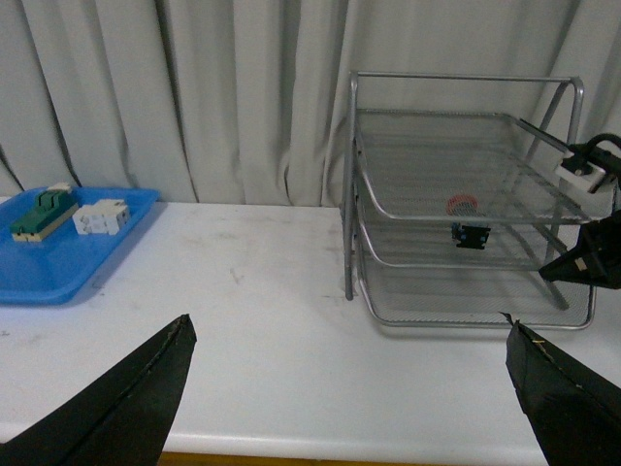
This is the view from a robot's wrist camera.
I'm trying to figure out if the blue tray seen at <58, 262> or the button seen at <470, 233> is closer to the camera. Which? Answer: button
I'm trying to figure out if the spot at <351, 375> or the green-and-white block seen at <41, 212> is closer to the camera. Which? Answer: spot at <351, 375>
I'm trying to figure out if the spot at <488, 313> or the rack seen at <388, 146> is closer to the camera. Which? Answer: spot at <488, 313>
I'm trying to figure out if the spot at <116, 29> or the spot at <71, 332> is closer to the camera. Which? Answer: spot at <71, 332>
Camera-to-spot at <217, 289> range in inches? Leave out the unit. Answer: 20.9
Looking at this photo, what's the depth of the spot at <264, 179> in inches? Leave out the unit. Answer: 27.9
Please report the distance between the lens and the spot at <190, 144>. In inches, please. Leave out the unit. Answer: 26.6
